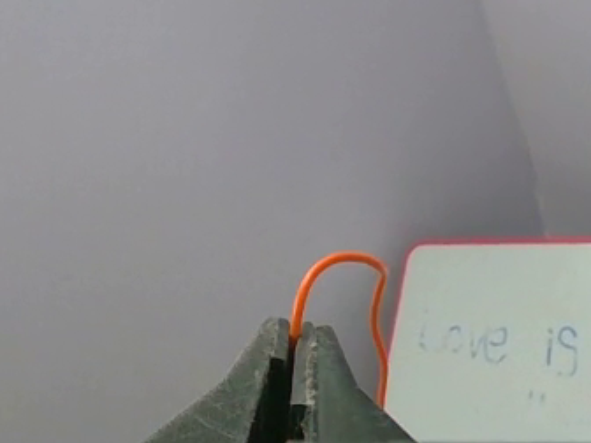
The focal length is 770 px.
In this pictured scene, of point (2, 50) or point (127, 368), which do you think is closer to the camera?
point (2, 50)

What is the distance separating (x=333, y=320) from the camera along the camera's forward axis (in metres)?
0.939

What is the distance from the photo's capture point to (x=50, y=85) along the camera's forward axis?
0.749m

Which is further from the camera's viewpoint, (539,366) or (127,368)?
(127,368)

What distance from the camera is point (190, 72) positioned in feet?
2.616

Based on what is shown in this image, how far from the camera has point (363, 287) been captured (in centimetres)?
94.2

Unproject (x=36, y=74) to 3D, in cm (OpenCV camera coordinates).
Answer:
(-24.6, -13.9, 74.2)

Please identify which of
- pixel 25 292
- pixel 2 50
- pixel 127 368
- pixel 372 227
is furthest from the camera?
pixel 372 227

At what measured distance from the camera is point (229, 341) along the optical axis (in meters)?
0.890

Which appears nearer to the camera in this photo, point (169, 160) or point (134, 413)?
point (169, 160)

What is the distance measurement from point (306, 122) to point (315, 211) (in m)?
0.105

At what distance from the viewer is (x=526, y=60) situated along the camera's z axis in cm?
88.7

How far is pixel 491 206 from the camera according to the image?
98.6 centimetres

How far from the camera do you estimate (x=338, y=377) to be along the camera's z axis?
11.1 centimetres

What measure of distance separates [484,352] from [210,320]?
309mm

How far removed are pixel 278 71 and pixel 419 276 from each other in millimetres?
287

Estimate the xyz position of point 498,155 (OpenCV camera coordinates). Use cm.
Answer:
(26.1, -8.4, 97.0)

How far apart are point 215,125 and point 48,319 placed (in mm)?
267

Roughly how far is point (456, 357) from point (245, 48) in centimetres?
40.0

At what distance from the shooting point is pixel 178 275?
33.31 inches

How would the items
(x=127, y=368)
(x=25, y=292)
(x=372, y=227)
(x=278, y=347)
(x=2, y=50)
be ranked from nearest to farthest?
(x=278, y=347), (x=2, y=50), (x=25, y=292), (x=127, y=368), (x=372, y=227)

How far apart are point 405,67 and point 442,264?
9.16 inches

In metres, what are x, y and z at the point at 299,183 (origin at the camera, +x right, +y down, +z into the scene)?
(0.006, -0.042, 0.874)
